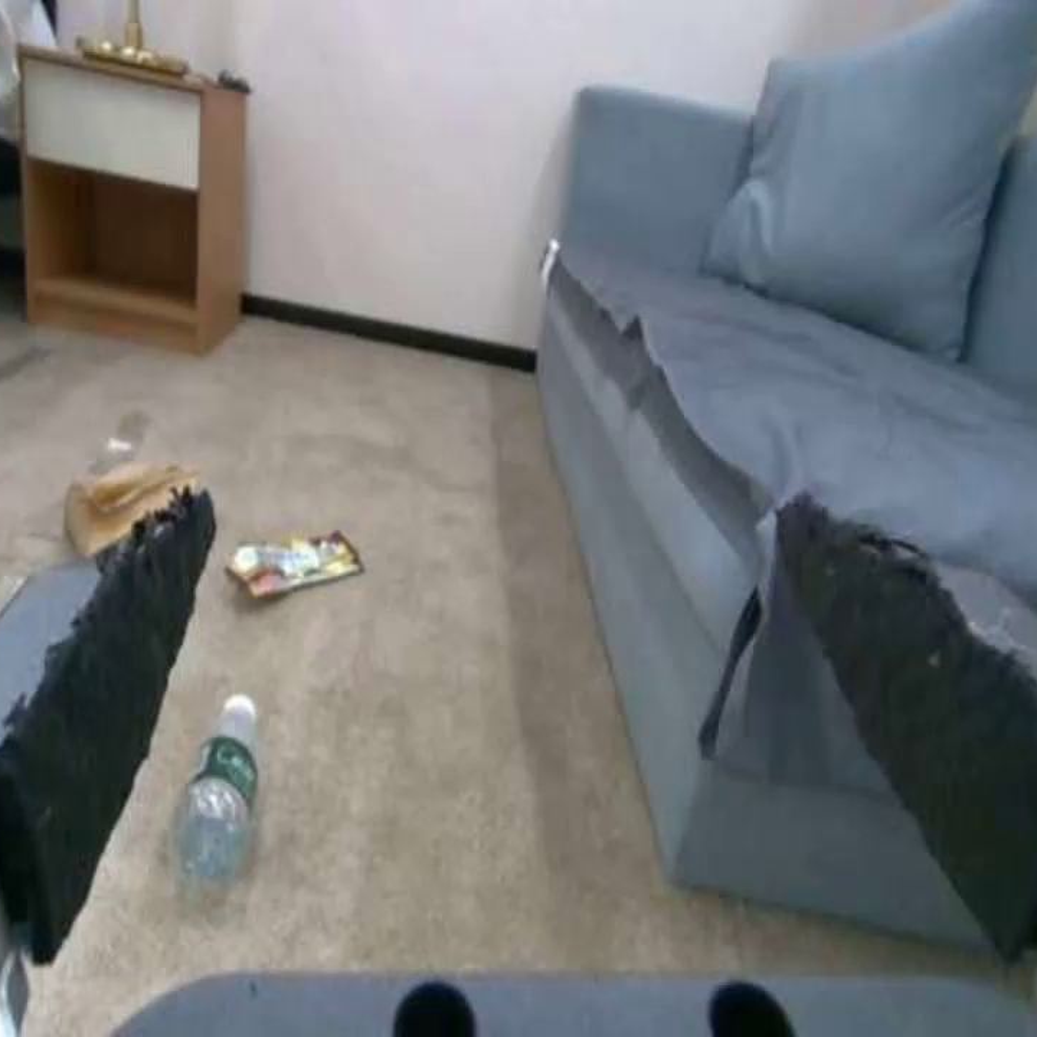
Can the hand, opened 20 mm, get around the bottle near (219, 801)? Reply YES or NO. NO
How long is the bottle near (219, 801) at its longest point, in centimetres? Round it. 16 cm
